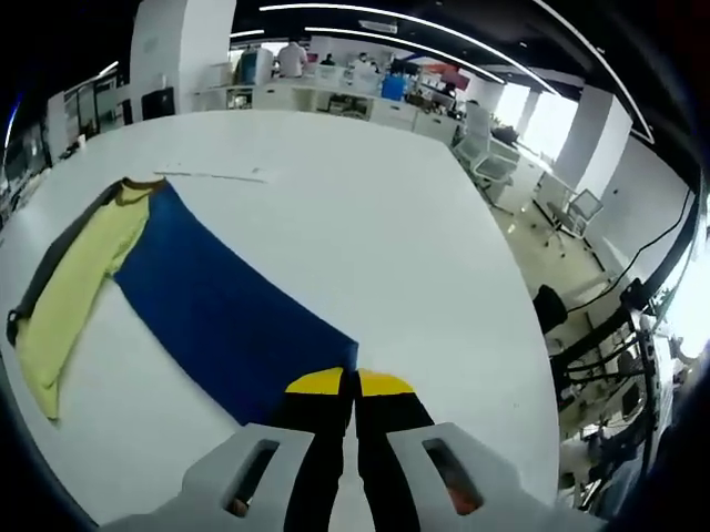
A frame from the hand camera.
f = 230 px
1. How far is the point at column 470, row 133 beyond the point at column 406, row 188 as seen from the camera, in mm?
Around 1209 millimetres
2. Out of the point at column 356, row 113 and the blue panel at column 222, row 316, which is closer in?
The blue panel at column 222, row 316
3. How far is the blue panel at column 222, row 316 from the point at column 356, row 113, in mm?
Around 4825 millimetres
4. Tell which is farther away: the point at column 199, row 259 or the point at column 468, row 207.
The point at column 468, row 207
5. Is the point at column 403, row 229 or the point at column 438, row 200 the nearer one?
The point at column 403, row 229
